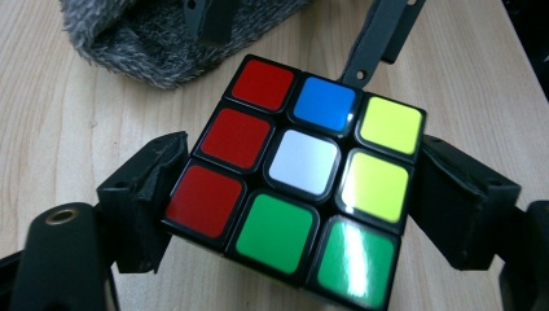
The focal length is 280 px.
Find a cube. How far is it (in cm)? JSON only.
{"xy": [301, 188], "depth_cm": 6.2}
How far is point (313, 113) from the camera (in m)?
0.070
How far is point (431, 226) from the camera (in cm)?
7.4
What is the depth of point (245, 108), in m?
0.071
